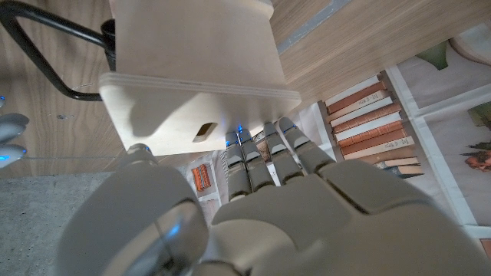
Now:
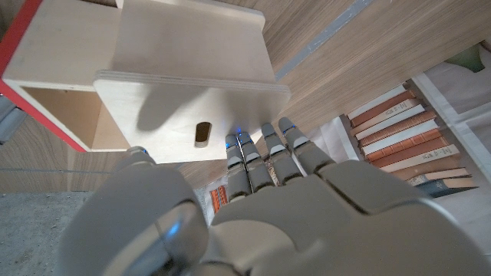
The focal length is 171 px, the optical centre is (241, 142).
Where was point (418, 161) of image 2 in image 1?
[381, 149]
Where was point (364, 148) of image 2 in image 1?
[336, 135]
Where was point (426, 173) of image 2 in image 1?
[386, 160]
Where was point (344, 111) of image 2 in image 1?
[322, 98]
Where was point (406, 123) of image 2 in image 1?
[375, 114]
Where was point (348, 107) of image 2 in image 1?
[326, 94]
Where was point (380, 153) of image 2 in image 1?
[350, 140]
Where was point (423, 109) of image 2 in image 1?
[391, 101]
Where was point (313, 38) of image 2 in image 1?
[294, 31]
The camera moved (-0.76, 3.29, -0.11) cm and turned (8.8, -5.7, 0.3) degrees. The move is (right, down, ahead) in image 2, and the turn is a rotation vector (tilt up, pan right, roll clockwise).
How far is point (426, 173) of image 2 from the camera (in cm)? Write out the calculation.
Match in image 1: (386, 160)
Lens distortion: small
Corrected for the turn = (386, 160) rotated by (-8.8, 5.7, -0.3) degrees = (423, 190)
Parallax in y = 190 − 173 = 17 px
Pixels from centre = 190 − 142 = 48 px
Depth = (focal length × move down − pixels from centre × move ahead) ÷ parallax = (171 × 3.29 − 48 × (-0.11)) ÷ 17 = (562.59 − (-5.28)) ÷ 17 = 567.87 ÷ 17 = 33.4 cm
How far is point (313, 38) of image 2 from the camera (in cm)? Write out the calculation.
Match in image 1: (294, 31)
Lens distortion: small, but non-square pixels can throw off triangulation
Estimated depth ≈ 23.8 cm
